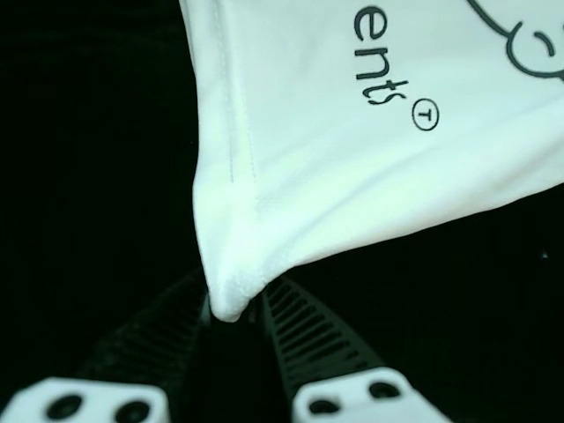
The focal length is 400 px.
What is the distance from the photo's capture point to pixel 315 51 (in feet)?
0.50

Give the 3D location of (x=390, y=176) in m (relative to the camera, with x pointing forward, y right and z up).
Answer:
(0.145, 0.043, 0.011)

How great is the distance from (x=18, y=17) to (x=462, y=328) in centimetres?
23.2

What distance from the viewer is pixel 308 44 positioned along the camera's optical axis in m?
0.15

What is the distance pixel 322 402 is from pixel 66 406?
4.7 centimetres

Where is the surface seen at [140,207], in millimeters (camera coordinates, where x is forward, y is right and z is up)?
(178, -58, -1)

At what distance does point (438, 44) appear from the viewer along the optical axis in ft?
0.51

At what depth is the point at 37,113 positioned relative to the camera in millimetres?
171

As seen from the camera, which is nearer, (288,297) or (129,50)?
(288,297)

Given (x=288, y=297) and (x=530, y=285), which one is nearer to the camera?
(x=288, y=297)

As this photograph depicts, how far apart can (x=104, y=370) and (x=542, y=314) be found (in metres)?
0.18

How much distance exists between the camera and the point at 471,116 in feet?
0.50

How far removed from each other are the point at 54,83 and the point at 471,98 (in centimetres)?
16.9

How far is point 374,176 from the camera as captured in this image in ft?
0.48

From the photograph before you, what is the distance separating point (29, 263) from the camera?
186 mm

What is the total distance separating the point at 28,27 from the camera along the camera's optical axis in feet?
0.54

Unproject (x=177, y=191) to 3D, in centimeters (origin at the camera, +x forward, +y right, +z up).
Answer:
(17.5, -4.1, 0.6)

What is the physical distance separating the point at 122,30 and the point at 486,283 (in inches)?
7.37

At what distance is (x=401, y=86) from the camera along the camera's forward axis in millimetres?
154

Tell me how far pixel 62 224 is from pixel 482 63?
7.46 inches
